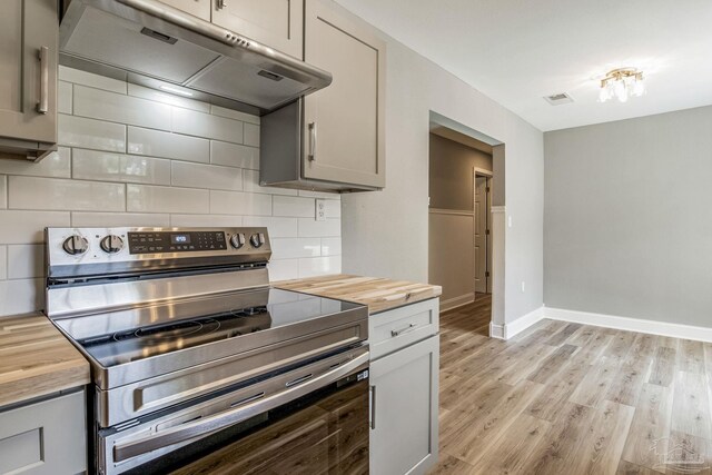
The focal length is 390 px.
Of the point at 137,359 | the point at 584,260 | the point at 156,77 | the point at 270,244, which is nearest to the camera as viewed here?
the point at 137,359

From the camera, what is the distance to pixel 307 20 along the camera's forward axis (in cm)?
152

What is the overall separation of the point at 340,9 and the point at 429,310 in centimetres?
169

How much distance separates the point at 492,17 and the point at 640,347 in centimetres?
344

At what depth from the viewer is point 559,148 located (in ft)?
15.8

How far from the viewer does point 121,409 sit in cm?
77

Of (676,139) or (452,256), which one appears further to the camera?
(452,256)

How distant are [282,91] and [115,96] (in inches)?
22.8

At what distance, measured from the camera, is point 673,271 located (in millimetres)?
4098

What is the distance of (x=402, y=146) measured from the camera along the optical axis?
2.53 metres

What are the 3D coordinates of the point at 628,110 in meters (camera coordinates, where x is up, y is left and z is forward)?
(1.33, -2.85, 4.03)

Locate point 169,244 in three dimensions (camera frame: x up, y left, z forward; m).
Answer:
(-0.02, 0.68, 1.40)

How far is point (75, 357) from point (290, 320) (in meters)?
0.52

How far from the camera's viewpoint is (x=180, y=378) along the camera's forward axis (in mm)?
854

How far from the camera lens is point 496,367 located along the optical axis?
320 centimetres

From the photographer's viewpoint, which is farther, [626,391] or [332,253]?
[626,391]

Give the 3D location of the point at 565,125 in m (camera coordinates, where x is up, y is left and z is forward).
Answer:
(1.34, -2.50, 4.59)

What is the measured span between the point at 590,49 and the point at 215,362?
3.03 m

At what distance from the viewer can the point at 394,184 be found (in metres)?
2.48

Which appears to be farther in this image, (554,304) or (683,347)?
(554,304)

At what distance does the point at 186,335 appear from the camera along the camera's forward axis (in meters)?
1.01

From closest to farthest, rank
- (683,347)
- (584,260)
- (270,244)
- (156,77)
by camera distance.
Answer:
(156,77) → (270,244) → (683,347) → (584,260)

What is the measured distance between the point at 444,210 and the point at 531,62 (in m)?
2.55
